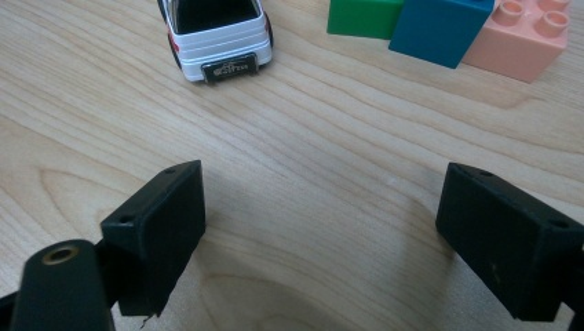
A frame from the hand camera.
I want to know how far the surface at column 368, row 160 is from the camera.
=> Roughly 11 centimetres
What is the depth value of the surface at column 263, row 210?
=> Roughly 10 centimetres
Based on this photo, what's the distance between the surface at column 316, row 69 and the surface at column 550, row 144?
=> Roughly 10 centimetres
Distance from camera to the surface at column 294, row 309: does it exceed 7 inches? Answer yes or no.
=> No
